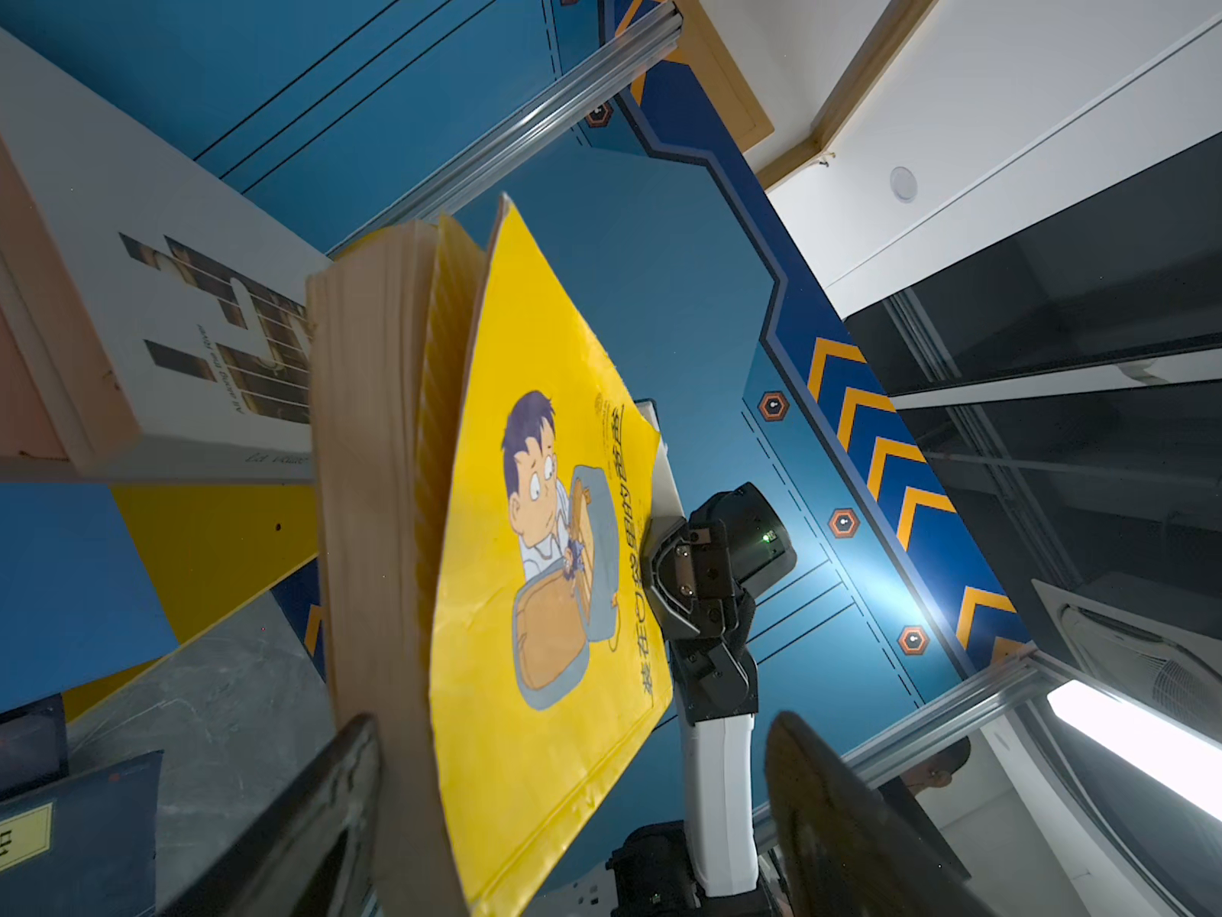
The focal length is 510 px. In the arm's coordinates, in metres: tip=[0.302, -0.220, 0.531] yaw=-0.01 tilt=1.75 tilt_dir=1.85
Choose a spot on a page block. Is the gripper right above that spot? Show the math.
Page block: pixel (372, 556)
Where the gripper would land: (478, 809)
Offset right in the picture ≈ -0.047 m
Offset up in the picture ≈ 0.008 m
Picture right, in the arm's axes = (cos(yaw), sin(yaw)) = (cos(-0.01), sin(-0.01)) = (1.000, -0.010)
Picture up, in the arm's axes = (-sin(yaw), cos(yaw)) = (0.010, 1.000)
Move = offset right × picture right + offset up × picture up = -0.047 × (1.000, -0.010) + 0.008 × (0.010, 1.000) = (-0.047, 0.008) m
Goal = tip + move = (0.302, -0.220) + (-0.047, 0.008) = (0.255, -0.212) m
Distance to move = √((-0.047)² + 0.008²) = 0.048 m
Lined up (within 0.02 m)? 0.048 ≥ 0.02, so no
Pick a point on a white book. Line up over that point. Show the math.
White book: pixel (181, 317)
Where the gripper would land: (478, 809)
Offset right in the picture ≈ -0.157 m
Offset up in the picture ≈ 0.122 m
Picture right, in the arm's axes = (cos(yaw), sin(yaw)) = (cos(-0.01), sin(-0.01)) = (1.000, -0.010)
Picture up, in the arm's axes = (-sin(yaw), cos(yaw)) = (0.010, 1.000)
Move = offset right × picture right + offset up × picture up = -0.157 × (1.000, -0.010) + 0.122 × (0.010, 1.000) = (-0.156, 0.124) m
Goal = tip + move = (0.302, -0.220) + (-0.156, 0.124) = (0.146, -0.096) m
Distance to move = √((-0.156)² + 0.124²) = 0.199 m
Lined up before moving (within 0.02 m)? 0.199 ≥ 0.02, so no
